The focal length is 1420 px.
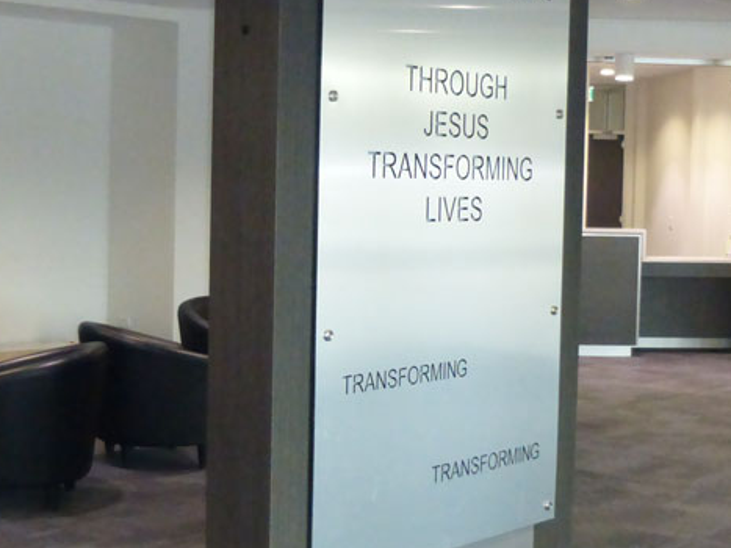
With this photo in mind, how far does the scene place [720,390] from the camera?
1159 cm

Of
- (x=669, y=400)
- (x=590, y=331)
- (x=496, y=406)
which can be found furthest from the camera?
(x=590, y=331)

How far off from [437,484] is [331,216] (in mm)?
1269

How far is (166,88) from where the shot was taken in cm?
1195

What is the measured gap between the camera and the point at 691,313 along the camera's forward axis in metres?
14.2

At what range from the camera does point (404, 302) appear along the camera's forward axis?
551cm

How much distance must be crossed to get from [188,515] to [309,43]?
2886 millimetres

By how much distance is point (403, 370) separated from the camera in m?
5.53

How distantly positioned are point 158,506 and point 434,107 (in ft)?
9.04

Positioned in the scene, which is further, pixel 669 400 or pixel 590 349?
pixel 590 349

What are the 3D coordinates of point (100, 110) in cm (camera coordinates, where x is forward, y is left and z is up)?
(1236, 233, 144)

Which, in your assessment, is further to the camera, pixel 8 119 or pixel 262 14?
pixel 8 119

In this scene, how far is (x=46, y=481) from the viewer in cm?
688

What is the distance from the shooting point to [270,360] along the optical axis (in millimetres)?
5021

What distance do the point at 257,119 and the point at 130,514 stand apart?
2730 millimetres

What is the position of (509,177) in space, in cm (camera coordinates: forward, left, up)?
(600, -60, 41)

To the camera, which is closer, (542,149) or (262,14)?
(262,14)

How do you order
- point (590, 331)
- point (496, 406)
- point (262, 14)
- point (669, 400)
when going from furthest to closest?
point (590, 331) > point (669, 400) > point (496, 406) > point (262, 14)

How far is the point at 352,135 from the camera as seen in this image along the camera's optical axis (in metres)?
5.20

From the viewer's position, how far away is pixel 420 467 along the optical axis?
18.5ft

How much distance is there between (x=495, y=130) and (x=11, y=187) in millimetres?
6915

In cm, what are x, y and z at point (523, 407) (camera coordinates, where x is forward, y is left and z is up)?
(621, -68, -58)

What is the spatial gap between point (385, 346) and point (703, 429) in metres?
4.94
